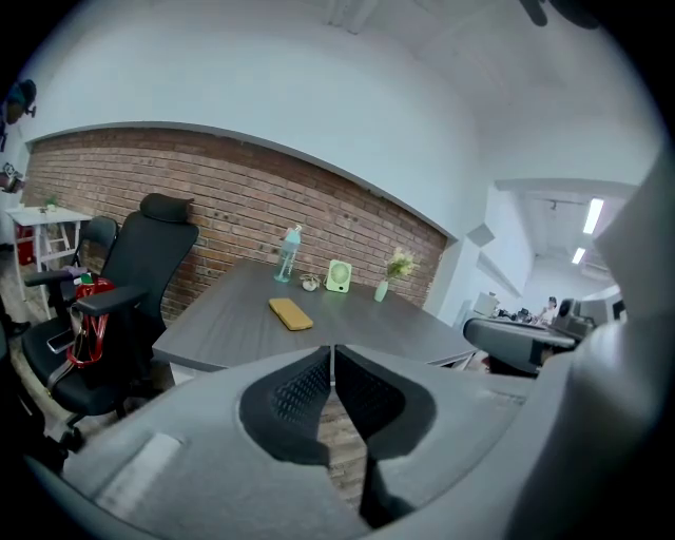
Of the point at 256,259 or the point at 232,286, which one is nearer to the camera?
the point at 232,286

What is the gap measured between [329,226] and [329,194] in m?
0.207

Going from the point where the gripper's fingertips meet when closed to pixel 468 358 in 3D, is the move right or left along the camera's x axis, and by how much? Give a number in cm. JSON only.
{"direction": "right", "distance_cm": 67.3}

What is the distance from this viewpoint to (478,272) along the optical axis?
1.720 m

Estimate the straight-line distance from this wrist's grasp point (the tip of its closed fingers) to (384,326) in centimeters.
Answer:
54.4

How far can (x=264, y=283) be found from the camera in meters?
0.635

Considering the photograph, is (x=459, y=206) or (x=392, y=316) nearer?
(x=392, y=316)

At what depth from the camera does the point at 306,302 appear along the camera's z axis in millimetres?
599

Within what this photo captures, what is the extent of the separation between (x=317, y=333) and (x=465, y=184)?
1.831 metres

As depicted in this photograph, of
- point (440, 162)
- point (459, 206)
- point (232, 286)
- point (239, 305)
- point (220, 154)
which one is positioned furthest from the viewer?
point (459, 206)

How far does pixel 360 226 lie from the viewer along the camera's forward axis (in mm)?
1099

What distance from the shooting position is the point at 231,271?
0.624 metres

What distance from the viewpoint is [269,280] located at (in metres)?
0.689

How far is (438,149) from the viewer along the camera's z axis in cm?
100.9

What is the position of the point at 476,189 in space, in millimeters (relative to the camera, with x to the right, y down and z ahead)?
(1380, -776, 1160)

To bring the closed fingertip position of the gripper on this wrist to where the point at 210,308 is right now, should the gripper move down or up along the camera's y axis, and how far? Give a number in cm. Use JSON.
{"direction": "down", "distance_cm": 5.1}

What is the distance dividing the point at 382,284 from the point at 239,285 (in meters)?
0.713

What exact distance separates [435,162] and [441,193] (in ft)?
0.847

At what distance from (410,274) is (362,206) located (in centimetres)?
76.5

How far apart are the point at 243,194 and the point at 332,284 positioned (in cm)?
73.9

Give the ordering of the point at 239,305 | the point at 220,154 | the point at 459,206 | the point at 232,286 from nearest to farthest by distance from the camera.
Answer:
the point at 239,305 < the point at 232,286 < the point at 220,154 < the point at 459,206

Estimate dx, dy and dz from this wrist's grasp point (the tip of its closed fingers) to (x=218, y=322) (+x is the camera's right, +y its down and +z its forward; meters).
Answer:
(-0.280, 0.073, 0.203)

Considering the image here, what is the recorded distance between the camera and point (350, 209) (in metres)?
1.047

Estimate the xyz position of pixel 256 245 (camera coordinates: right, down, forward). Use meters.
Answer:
(-0.477, -0.141, 0.907)

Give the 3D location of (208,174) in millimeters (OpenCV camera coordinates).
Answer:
(-745, -552, 706)

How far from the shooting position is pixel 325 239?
1.041 meters

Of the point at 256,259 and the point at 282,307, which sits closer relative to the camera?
the point at 282,307
